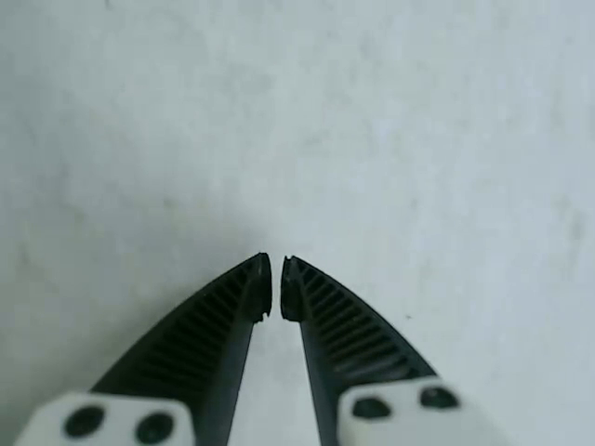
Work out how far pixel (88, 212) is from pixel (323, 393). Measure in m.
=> Straight line: 0.101 m.
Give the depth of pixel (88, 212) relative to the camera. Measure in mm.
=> Maybe 144 mm.
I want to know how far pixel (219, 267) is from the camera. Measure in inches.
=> Approximately 6.1 in.
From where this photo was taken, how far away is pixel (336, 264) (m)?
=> 0.167 m or so.
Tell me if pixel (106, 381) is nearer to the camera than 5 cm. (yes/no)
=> no
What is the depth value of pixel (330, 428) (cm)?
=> Somewhere near 8.5 cm.
